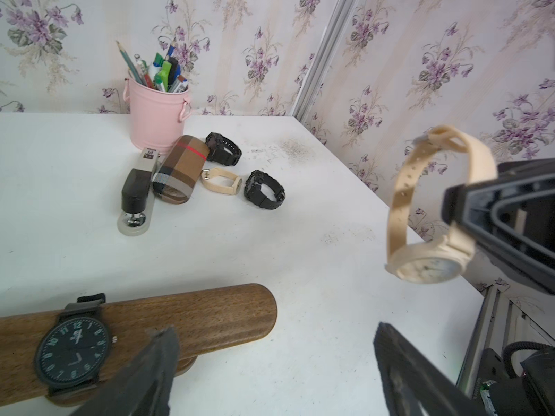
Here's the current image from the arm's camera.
[INFO] the point at x=419, y=363 distance from lens: 72 mm.
[INFO] the point at x=394, y=99 depth: 645 mm.
[INFO] the point at x=189, y=60 camera distance: 538 mm.
[INFO] the point at x=493, y=389 z distance from camera: 341 mm.
[INFO] further back: the point at x=366, y=370 or the point at x=185, y=295: The point at x=366, y=370.
[INFO] distance from camera to the point at x=76, y=145: 385 mm.
